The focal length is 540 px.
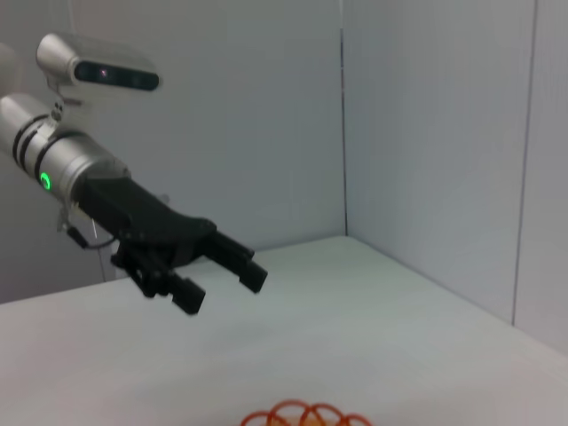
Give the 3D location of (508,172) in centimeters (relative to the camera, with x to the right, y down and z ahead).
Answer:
(22.9, -4.4, 56.9)

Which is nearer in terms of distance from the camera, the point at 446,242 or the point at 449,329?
the point at 449,329

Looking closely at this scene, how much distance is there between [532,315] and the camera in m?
0.564

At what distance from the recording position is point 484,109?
592 mm

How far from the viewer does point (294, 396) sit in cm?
48.9

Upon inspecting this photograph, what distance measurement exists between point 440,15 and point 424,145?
0.515ft

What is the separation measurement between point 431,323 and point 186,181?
42.6 cm

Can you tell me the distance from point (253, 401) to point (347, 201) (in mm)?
505

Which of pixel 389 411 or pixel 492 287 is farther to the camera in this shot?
pixel 492 287

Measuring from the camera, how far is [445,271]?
69.8cm

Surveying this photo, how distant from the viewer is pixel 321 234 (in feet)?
3.073

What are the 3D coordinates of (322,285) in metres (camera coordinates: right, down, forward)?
(0.044, 0.096, 0.724)

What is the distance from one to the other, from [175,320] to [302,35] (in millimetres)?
479

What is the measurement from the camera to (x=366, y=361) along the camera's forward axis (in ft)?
1.753

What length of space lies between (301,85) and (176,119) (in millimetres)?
208

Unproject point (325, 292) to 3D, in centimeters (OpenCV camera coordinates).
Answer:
(4.6, 10.2, 70.1)

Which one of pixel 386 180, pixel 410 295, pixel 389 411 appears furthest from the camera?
pixel 386 180

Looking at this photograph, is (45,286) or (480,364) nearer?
(480,364)

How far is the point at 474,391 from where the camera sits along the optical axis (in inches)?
18.73

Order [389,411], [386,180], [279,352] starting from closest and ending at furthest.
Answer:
[389,411]
[279,352]
[386,180]

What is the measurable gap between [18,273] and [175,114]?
1.153 feet

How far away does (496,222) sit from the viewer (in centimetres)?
59.4

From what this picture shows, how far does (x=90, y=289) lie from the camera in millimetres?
769
